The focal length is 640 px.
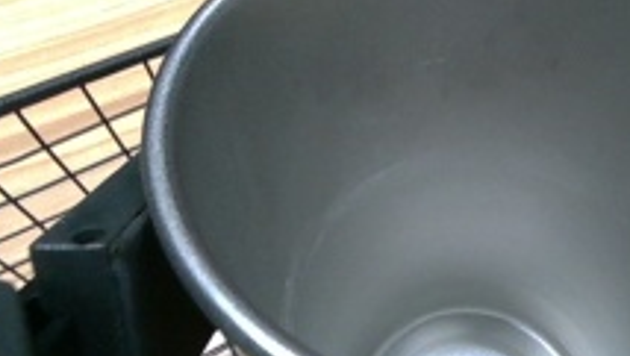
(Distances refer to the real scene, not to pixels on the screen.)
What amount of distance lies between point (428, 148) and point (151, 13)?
16.6 centimetres

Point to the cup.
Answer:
(522, 186)

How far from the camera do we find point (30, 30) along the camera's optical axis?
0.838ft

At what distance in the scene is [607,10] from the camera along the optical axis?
9.1 centimetres

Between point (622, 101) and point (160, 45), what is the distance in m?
0.097

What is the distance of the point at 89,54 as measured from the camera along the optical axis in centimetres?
24.7

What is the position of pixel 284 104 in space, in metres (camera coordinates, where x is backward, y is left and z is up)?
(-0.096, 0.004, 0.011)

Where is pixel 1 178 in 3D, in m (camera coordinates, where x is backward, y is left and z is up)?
(-0.227, 0.098, 0.001)

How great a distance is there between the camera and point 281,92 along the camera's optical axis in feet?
0.311

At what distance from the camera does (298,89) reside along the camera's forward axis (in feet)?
0.320

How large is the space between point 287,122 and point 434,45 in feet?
0.091

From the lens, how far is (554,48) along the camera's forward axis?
0.329 ft

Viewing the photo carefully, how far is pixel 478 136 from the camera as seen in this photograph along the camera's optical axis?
4.74 inches

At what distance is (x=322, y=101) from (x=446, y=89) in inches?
0.95

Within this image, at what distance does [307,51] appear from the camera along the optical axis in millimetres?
95

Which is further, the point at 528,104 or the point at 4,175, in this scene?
the point at 4,175
